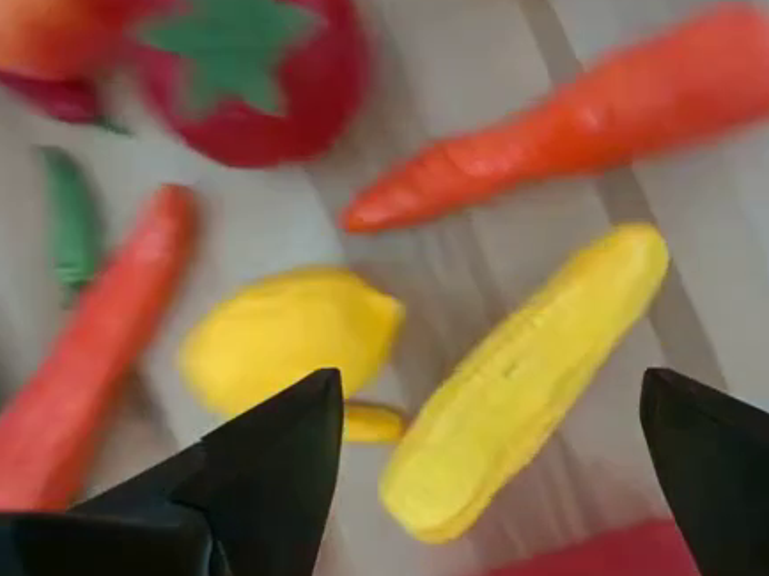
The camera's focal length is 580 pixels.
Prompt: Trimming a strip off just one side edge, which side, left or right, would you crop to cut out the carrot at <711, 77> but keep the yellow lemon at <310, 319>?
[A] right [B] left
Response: [A]

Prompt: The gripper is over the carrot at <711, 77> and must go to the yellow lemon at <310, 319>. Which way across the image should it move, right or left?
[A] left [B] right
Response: [A]

